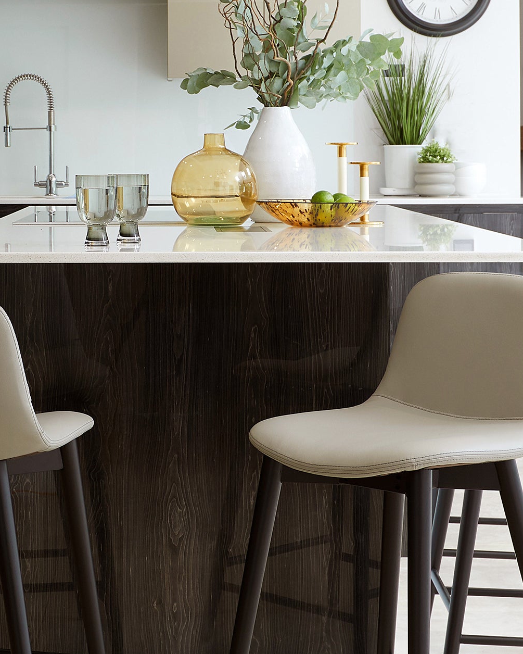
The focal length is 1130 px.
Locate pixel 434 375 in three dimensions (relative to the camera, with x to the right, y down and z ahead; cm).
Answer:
(31, 9, 207)

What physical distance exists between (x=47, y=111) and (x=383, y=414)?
406 cm

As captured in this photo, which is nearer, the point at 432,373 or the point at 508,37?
the point at 432,373

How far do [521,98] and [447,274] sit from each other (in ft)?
28.3

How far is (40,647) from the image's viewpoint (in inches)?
90.6

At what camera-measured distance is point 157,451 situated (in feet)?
7.45

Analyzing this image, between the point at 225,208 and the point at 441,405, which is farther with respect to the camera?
the point at 225,208

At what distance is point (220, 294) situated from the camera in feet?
7.34

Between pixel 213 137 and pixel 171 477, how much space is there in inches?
34.4

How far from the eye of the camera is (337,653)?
2311mm

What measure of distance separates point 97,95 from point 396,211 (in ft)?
8.28

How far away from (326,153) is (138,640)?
375 centimetres

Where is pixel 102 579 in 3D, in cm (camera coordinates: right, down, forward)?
(-32, 51, 228)

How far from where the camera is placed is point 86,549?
81.1 inches

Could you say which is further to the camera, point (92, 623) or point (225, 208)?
point (225, 208)

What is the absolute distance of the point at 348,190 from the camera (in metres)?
4.99

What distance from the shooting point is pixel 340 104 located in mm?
5674

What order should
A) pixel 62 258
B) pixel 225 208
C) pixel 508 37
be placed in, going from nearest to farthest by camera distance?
pixel 62 258 < pixel 225 208 < pixel 508 37

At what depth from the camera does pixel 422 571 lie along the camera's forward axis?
172cm

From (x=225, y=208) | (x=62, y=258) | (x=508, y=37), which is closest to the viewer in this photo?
(x=62, y=258)

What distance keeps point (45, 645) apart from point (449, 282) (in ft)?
3.58

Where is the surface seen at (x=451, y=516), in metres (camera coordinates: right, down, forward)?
(0.60, 0.59, 3.60)

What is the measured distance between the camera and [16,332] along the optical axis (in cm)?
223
